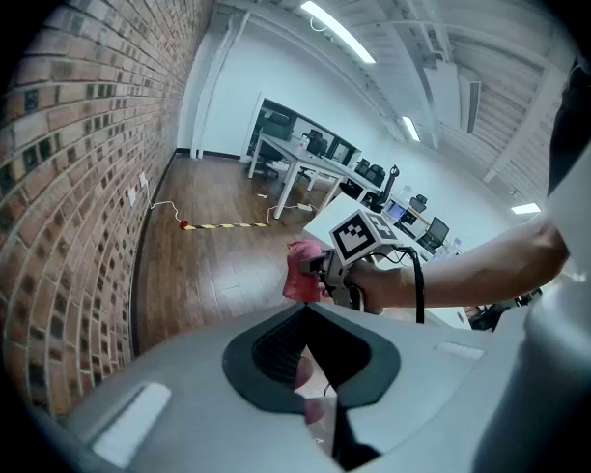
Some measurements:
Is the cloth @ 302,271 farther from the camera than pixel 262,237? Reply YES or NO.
NO.
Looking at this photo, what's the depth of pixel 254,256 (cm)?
122.4
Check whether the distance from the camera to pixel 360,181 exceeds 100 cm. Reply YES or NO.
YES.
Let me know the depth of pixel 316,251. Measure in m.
0.325
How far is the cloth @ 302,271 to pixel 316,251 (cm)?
5.3
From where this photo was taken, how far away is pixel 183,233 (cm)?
107.4
